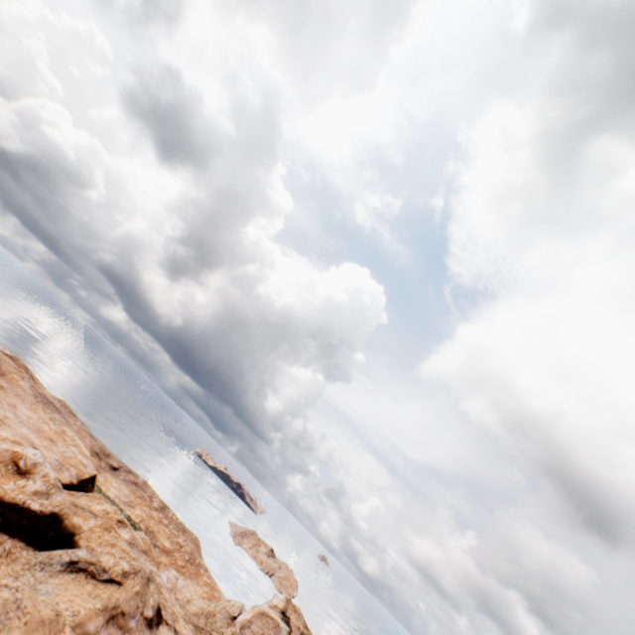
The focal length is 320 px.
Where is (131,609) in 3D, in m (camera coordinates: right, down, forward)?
(-11.31, 17.76, 19.30)

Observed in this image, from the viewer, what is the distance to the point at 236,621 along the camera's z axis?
34062 millimetres

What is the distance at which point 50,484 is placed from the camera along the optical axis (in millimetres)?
21359

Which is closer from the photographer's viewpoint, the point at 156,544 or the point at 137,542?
the point at 137,542

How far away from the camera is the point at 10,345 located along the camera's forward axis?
254 ft

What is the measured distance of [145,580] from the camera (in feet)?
72.1

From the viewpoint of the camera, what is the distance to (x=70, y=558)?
19031 millimetres

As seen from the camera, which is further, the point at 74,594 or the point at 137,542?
the point at 137,542

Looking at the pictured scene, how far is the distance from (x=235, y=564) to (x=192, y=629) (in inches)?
2186

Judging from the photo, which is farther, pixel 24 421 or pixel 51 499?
pixel 24 421

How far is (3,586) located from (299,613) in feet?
174

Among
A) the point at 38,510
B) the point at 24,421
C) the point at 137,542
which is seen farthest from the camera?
the point at 24,421

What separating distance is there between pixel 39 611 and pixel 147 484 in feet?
121

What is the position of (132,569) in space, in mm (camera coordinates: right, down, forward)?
(-12594, 17119, 21609)

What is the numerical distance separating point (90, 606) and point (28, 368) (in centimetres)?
2762

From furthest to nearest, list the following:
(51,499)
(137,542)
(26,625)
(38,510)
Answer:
(137,542) > (51,499) > (38,510) > (26,625)

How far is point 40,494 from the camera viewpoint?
67.2 ft

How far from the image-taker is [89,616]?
15.8 meters

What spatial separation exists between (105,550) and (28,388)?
66.2ft

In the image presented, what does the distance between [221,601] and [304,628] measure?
1999 cm

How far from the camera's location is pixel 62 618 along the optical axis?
528 inches

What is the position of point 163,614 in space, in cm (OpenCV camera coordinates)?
(-1115, 2147, 2294)

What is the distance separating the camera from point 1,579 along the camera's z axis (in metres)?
12.5
